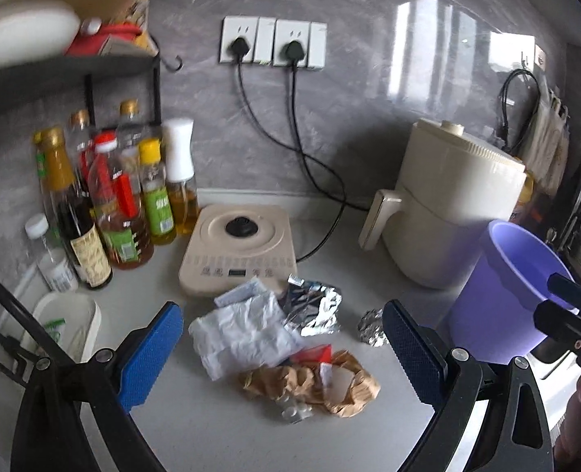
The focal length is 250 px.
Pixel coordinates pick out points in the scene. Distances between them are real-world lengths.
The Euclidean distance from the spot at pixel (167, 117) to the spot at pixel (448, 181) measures 48.0 centimeters.
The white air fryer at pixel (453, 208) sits 30.2 centimeters from the camera.
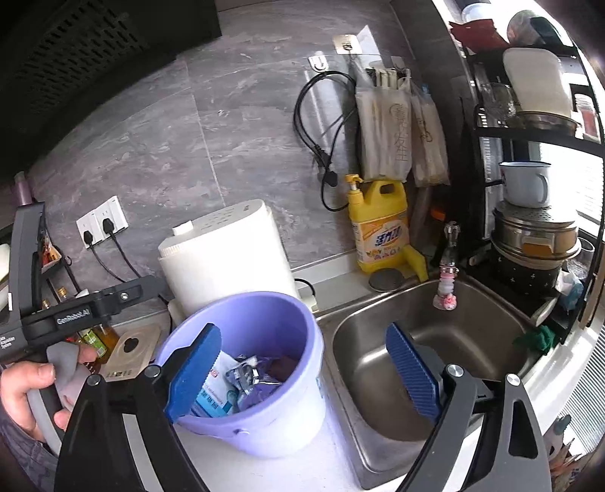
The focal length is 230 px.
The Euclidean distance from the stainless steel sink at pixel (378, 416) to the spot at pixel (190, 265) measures 42.8 centimeters.
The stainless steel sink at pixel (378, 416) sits 35.8 centimeters from the camera.
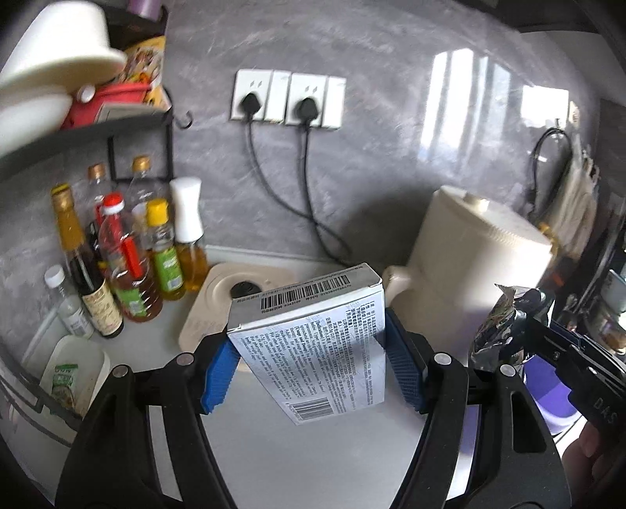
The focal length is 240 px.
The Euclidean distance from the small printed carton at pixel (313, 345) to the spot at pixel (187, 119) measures 41.8 centimeters.
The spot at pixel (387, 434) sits 23.9 centimeters from the camera.
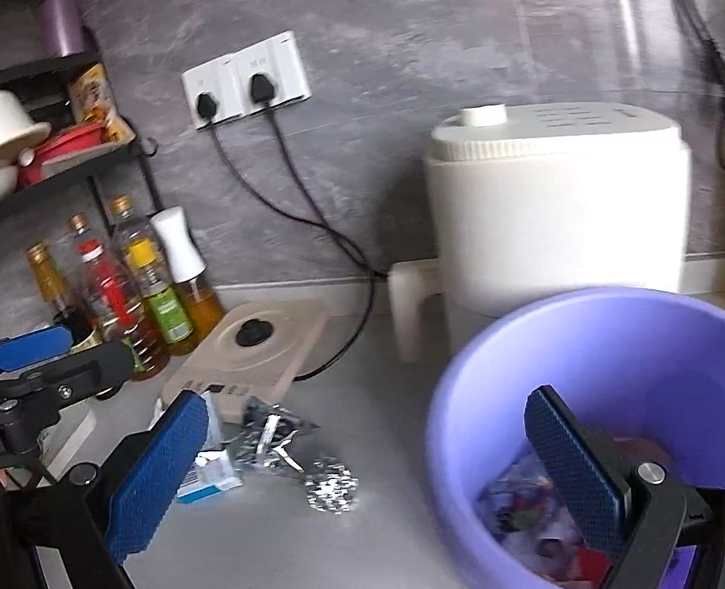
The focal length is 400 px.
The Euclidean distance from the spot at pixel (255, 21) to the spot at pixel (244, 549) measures 56.7 centimeters.
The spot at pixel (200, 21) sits 41.2 centimeters from the camera.
